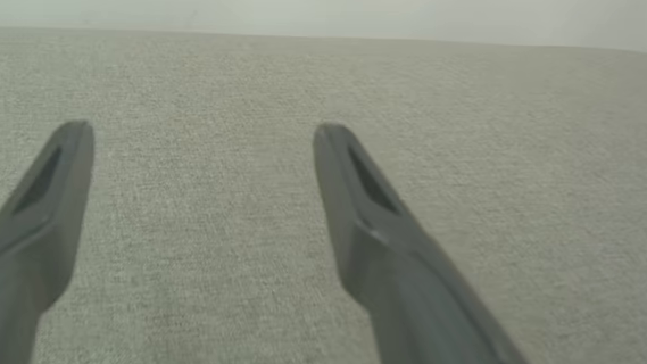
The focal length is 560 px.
Prompt: How far back from the lens is the point at x=353, y=17, in inches?
Response: 25.1 inches.

Prompt: How far back from the lens is the point at x=102, y=68, in inches?
Response: 11.0 inches.

Prompt: How far back from the lens is the point at x=51, y=106, in inches?
Response: 9.3 inches.

Prompt: How far back from the lens is the point at x=566, y=203, in inches?
Response: 11.9 inches.

